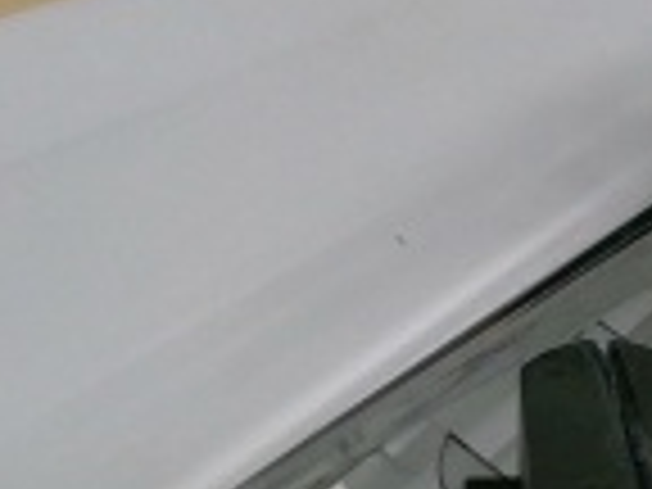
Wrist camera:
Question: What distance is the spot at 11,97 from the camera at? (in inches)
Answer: 13.5 inches.

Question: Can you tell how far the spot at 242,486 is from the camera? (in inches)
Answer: 9.2 inches.

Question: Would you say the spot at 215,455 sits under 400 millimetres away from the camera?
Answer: Yes.

